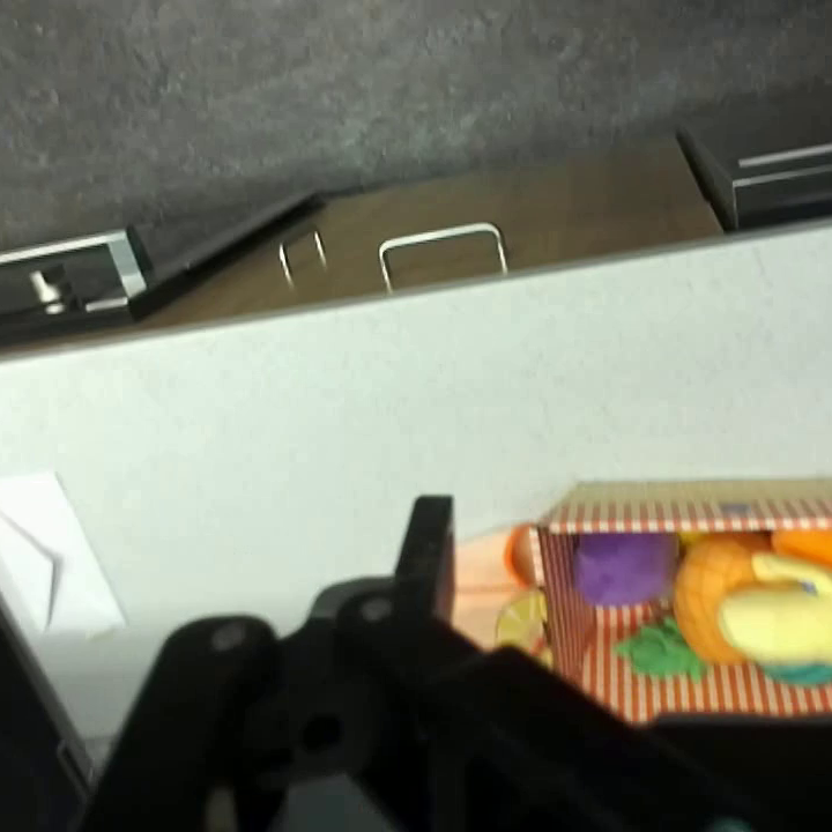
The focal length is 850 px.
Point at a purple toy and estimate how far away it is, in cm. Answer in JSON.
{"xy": [624, 566], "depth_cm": 60.6}
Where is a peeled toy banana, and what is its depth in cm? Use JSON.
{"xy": [818, 622], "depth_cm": 52.5}
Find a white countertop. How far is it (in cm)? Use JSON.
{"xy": [292, 406], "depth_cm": 68.0}
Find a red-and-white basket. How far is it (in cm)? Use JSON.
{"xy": [732, 496], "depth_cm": 62.3}
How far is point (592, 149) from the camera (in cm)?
144.8
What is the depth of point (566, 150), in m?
1.454
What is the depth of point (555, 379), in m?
0.636
